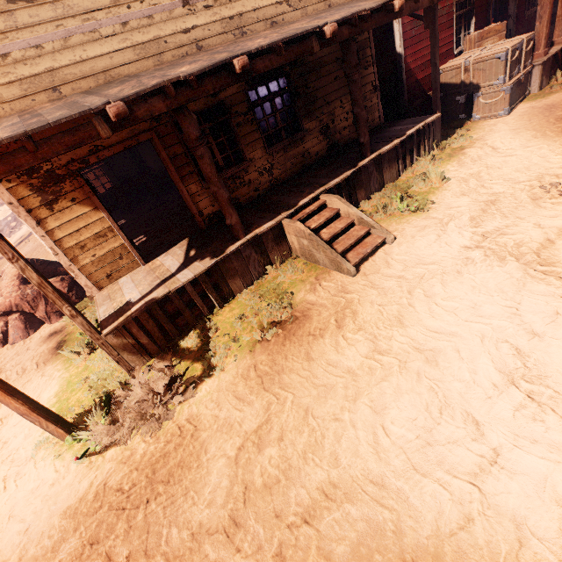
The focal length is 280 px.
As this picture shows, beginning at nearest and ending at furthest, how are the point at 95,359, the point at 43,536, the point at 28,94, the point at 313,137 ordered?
the point at 43,536 < the point at 28,94 < the point at 95,359 < the point at 313,137

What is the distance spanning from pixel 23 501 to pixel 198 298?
3.64 meters

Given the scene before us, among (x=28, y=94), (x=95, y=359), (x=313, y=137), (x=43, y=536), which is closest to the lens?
(x=43, y=536)

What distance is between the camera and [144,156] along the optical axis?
12.7 meters

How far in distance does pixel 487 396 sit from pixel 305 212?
14.7ft

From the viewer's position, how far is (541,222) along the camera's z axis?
15.1 feet

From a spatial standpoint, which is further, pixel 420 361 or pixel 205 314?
pixel 205 314

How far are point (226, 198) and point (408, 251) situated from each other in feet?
11.5

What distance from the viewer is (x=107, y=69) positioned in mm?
5145

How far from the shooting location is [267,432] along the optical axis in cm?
340

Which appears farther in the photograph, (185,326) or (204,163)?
(185,326)

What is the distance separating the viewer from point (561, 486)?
2203 millimetres

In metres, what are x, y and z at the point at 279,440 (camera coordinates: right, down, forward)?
(-0.02, 1.84, 3.25)

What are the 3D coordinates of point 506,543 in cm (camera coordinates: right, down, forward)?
(166, 194, 207)

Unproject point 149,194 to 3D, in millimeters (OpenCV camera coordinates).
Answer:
(-6267, -4129, 13414)

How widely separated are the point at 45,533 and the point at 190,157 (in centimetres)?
658

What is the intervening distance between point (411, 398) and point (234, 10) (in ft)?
26.5

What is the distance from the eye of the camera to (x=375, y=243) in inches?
215

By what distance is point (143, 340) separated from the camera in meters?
5.05

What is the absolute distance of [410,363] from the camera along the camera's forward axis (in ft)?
11.3

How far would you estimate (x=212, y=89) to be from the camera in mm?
4359

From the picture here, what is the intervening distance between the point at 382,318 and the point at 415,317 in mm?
445
